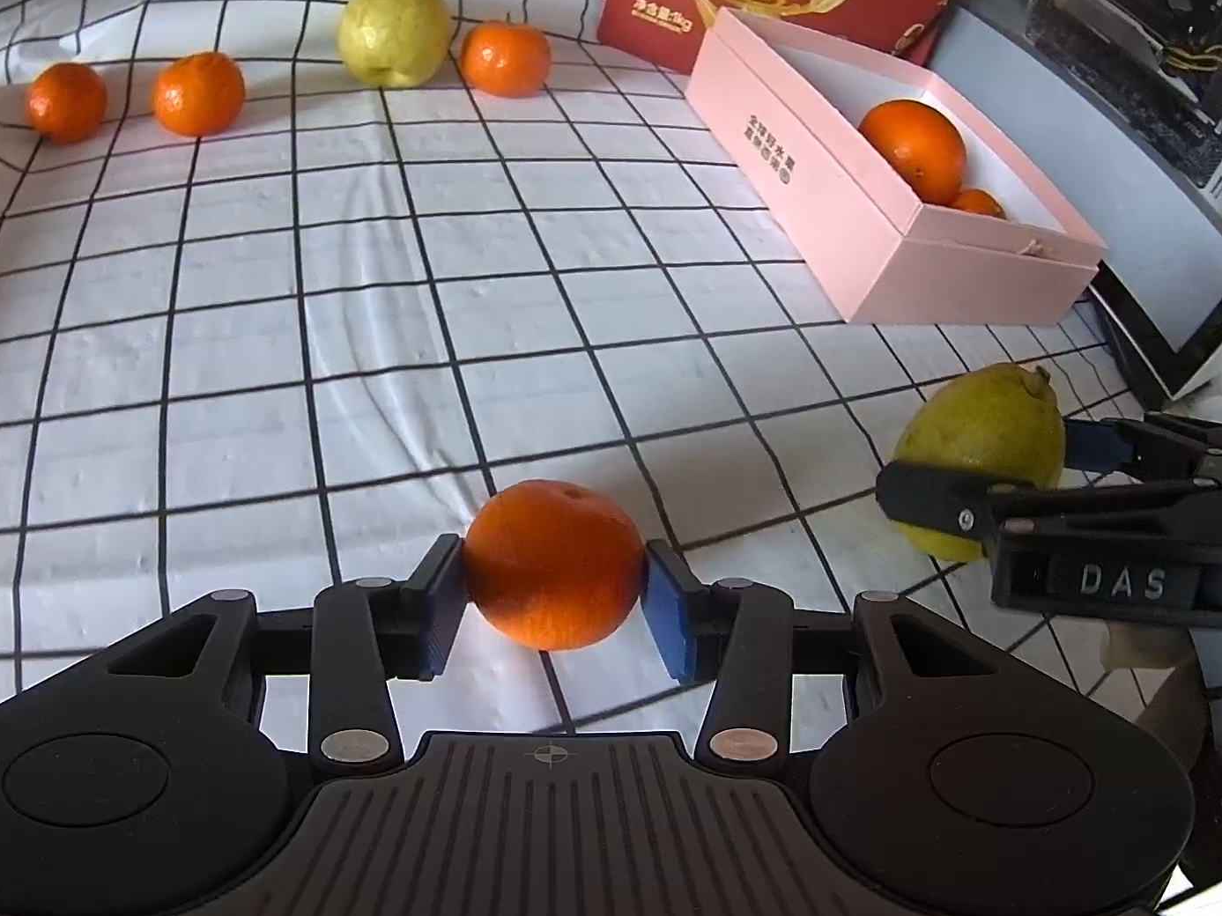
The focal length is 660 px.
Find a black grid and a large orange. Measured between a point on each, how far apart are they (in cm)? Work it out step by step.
Black grid: at (137, 373), depth ≈ 18.6 cm
Large orange: at (553, 559), depth ≈ 13.1 cm
Difference in the image plane ≈ 14.1 cm
Depth difference = 18.6 − 13.1 = 5.5 cm
Distance = √(difference in the image plane² + depth difference²) = √(14.1² + 5.5²) = 15.1 cm
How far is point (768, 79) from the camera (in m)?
0.30
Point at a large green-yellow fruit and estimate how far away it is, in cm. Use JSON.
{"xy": [994, 420], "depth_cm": 16.7}
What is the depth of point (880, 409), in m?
0.24
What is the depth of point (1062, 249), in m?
0.27
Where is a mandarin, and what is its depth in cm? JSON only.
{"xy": [196, 98], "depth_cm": 24.7}
